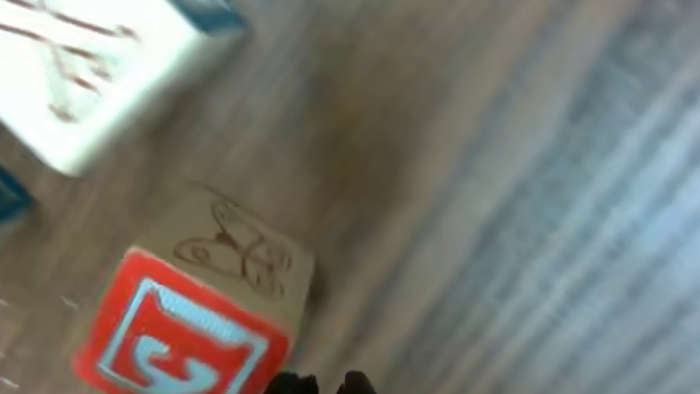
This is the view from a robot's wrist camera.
The camera sees the table at (599, 165) at a depth of 10.1 centimeters.
The distance from the camera to pixel (591, 218) is 10.5 centimeters.
Pixel (432, 121) is at a depth of 9.9 centimeters.
Judging by eye, pixel (555, 188) is 10.3 centimeters from the camera.
distance from the table at (599, 165) to pixel (197, 103) is roughly 7.6 centimeters
The segment joining pixel (147, 385) and pixel (591, 218) has a length of 8.7 centimeters.
Seen from the camera, pixel (147, 385) lies at a depth of 8.5 centimeters.
